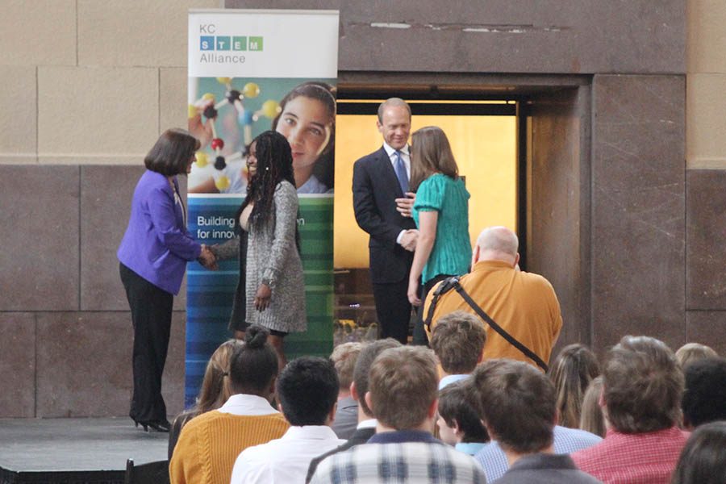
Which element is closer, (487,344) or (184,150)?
(487,344)

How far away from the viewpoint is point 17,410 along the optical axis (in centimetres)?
1720

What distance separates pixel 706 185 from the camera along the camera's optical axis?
58.5 feet

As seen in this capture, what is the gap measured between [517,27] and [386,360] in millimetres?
11161

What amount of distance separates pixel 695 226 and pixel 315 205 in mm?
4104

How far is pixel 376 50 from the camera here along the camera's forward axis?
1740 centimetres

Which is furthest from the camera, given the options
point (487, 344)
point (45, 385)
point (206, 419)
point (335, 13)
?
point (45, 385)

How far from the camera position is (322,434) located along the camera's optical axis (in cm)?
767

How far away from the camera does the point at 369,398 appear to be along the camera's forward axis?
256 inches

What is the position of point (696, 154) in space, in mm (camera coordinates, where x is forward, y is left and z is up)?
(17975, -2489, 653)

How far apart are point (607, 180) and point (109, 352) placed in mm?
3856

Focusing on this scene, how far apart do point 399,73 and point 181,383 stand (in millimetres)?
2763

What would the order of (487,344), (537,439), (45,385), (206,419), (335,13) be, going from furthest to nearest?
1. (45,385)
2. (335,13)
3. (487,344)
4. (206,419)
5. (537,439)

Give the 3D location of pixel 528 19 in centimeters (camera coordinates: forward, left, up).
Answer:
(1754, -121, 162)

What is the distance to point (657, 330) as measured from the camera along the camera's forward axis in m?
17.8

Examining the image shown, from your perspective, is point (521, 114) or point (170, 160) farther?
point (521, 114)

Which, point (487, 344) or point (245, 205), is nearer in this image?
point (487, 344)

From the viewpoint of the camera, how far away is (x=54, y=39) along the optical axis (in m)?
17.3

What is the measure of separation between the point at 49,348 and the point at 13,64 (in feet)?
6.74

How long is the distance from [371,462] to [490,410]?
601 millimetres

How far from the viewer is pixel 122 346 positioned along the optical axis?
56.7 feet

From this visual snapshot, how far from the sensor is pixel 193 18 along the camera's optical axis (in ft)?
47.5

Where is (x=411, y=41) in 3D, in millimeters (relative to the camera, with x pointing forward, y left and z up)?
(17470, -354, 1454)
